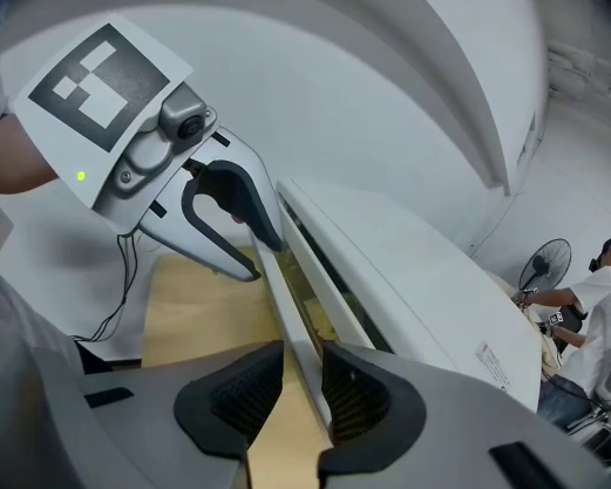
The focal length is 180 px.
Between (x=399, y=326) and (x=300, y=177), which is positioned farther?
(x=300, y=177)

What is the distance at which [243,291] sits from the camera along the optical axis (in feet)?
1.334

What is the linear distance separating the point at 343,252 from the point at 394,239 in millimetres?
85

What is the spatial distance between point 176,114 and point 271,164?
37.7 cm

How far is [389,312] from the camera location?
110mm

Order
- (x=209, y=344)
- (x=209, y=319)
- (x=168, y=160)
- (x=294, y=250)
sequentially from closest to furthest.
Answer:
(x=168, y=160), (x=294, y=250), (x=209, y=344), (x=209, y=319)

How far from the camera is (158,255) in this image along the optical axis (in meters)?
0.414

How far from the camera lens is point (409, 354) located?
9.1 centimetres

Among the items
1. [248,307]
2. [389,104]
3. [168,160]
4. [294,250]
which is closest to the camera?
[168,160]

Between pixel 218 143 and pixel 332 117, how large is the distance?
0.408 meters

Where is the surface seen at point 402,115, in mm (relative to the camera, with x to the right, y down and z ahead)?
(319, -426, 476)

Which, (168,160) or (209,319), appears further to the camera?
(209,319)

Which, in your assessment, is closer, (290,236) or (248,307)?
(290,236)

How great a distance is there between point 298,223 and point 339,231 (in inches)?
2.23

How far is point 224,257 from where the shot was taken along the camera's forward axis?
4.82 inches

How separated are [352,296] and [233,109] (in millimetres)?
413

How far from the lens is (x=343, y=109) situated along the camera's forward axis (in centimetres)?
40.3

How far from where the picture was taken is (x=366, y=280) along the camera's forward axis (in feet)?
0.437

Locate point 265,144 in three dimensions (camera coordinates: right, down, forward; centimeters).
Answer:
(-9.2, -23.7, 38.7)

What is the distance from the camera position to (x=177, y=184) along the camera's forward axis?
9.8cm

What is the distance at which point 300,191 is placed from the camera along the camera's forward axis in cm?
24.6

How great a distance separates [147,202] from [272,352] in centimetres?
11.6

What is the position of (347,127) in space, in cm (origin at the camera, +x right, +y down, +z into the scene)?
(11.7, -32.4, 43.9)
